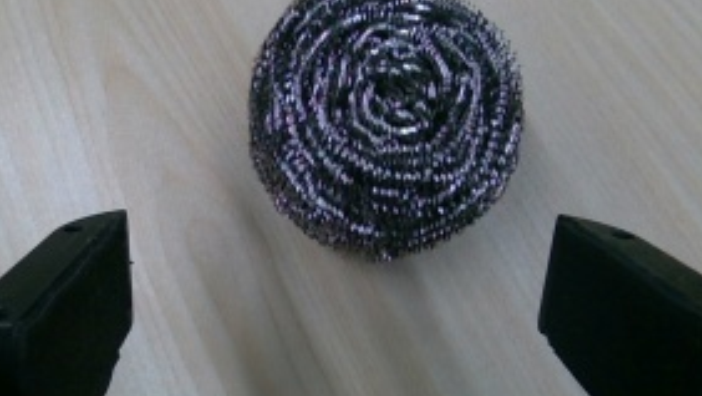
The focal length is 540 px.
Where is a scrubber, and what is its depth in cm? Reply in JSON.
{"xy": [387, 118], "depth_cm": 10.9}
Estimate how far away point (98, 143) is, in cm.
15.1
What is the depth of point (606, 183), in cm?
14.2
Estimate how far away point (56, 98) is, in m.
0.15
